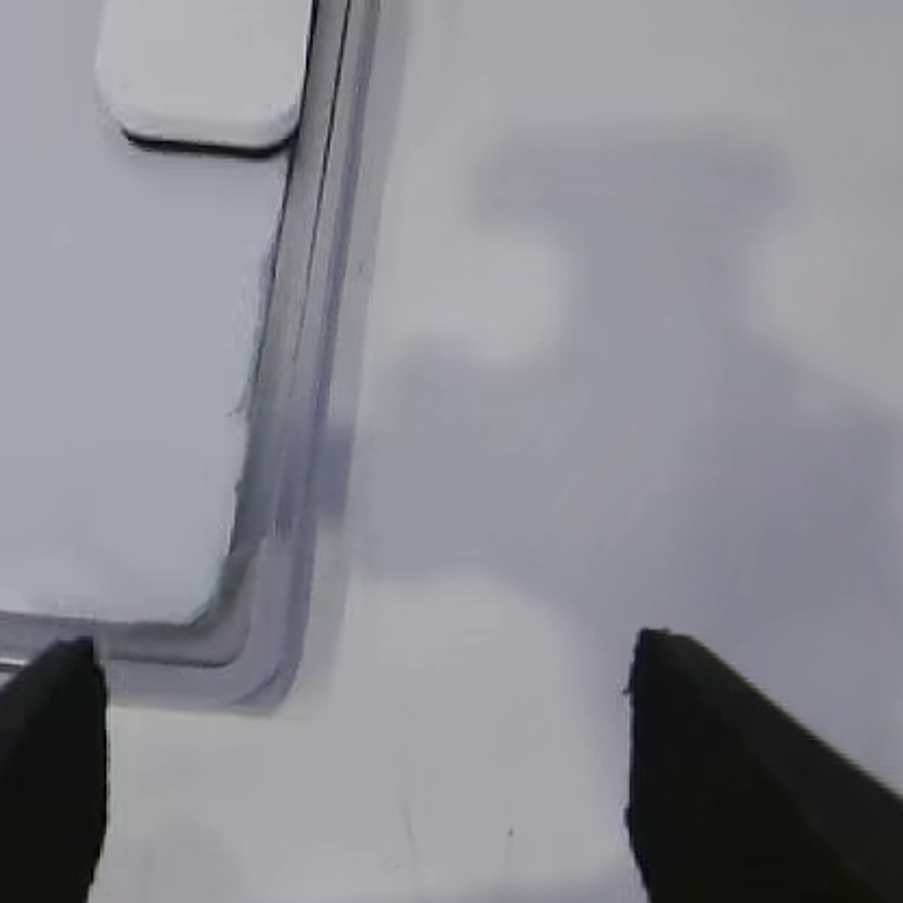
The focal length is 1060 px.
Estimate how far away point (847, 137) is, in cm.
35.8
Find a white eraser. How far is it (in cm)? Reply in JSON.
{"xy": [205, 74], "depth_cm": 32.1}
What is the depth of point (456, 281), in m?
0.33
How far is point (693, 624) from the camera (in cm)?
29.5
